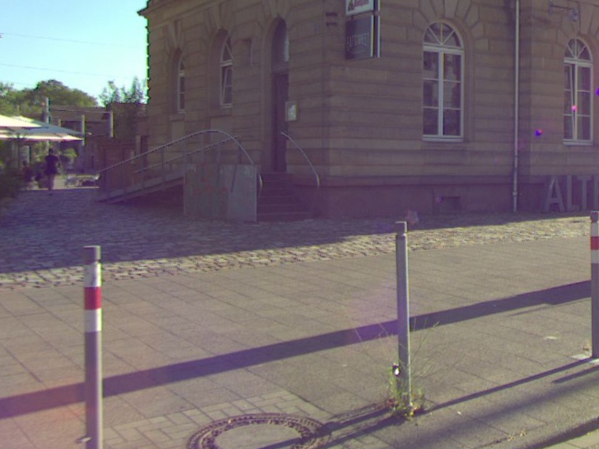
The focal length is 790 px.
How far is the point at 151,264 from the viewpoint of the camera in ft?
35.4

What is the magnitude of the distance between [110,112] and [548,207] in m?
22.9

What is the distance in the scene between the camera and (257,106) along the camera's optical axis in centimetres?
1941

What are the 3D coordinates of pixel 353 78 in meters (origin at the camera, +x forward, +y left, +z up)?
(16.54, -1.14, 2.96)

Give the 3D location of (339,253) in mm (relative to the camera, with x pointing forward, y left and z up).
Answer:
(11511, -600, -401)

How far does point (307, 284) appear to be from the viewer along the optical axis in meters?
9.07

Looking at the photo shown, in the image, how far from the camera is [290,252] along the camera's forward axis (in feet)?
38.3

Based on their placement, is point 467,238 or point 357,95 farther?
point 357,95

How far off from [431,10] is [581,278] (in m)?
9.67

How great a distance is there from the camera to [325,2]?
53.6ft

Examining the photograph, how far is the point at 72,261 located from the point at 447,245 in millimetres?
5283

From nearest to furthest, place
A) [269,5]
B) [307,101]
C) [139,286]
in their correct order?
1. [139,286]
2. [307,101]
3. [269,5]

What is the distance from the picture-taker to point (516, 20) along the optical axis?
18.4 m

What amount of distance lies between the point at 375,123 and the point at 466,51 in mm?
3233

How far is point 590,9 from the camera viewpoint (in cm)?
1886

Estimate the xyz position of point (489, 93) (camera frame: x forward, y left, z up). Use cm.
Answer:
(1819, -448, 301)

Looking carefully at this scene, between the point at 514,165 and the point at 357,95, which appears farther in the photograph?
the point at 514,165

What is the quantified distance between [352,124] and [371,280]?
25.7 ft

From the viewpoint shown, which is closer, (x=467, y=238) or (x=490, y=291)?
(x=490, y=291)

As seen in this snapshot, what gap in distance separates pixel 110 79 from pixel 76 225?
2031 cm

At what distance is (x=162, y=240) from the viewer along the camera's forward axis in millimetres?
13341

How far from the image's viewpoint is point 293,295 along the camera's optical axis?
856 cm

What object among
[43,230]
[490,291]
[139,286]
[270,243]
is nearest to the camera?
[490,291]
